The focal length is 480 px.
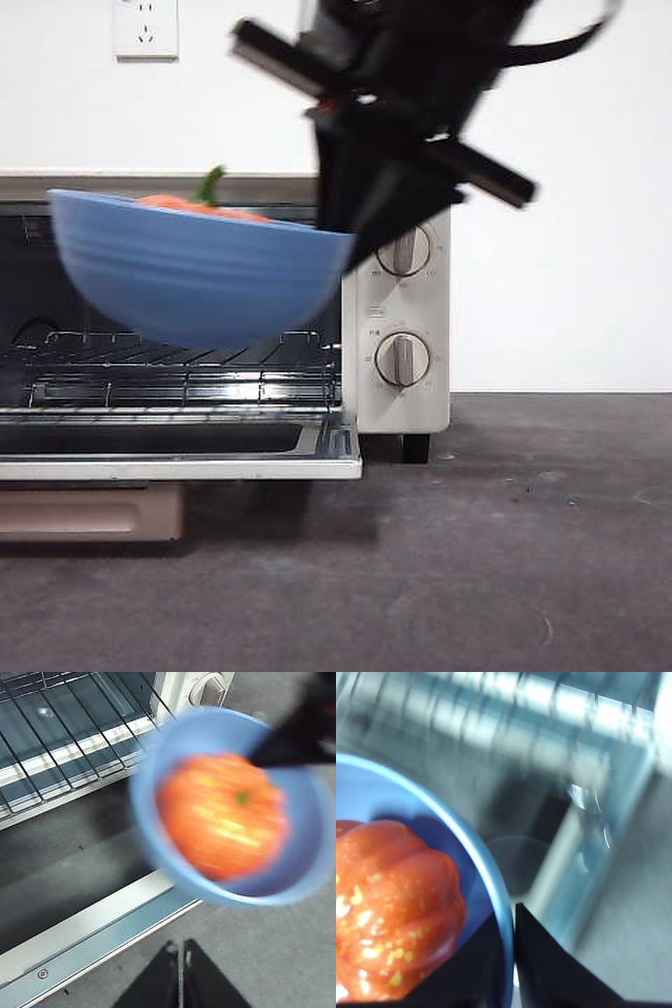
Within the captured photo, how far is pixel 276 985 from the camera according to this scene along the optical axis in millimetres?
395

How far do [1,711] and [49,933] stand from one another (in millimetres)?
227

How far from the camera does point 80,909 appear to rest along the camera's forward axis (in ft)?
1.285

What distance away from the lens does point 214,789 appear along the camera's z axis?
300 mm

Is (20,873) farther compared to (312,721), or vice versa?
(20,873)

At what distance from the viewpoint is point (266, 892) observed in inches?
11.46

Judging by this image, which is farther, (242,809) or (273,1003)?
(273,1003)

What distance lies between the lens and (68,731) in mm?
432

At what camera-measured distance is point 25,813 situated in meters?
0.382

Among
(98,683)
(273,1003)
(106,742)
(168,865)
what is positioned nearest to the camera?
(168,865)

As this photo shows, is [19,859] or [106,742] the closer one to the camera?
[19,859]

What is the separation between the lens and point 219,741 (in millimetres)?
335

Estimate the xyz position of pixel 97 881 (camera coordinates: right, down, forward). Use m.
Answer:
(-0.060, 0.036, 0.406)

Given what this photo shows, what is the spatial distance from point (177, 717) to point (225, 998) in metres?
0.249

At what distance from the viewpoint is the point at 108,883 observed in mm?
408

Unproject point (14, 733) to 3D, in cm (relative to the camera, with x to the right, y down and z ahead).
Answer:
(-14.0, -9.7, 44.1)

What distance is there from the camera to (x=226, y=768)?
0.314m

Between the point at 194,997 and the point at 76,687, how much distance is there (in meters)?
0.442

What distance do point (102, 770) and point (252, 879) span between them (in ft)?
0.630

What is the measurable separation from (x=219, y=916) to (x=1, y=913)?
7.03 inches

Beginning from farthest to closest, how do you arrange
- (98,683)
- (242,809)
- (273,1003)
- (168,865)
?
(98,683), (273,1003), (242,809), (168,865)

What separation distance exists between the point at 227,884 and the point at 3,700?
292mm

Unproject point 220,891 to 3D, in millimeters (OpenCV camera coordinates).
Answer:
(29, 29, 263)
